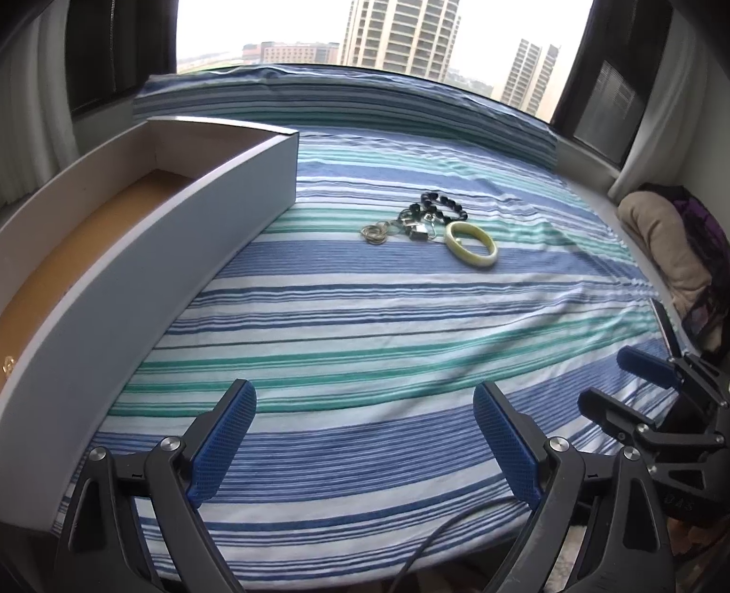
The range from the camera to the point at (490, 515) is 162 mm.
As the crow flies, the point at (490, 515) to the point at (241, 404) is 204 mm.
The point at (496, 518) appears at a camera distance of 160 mm.
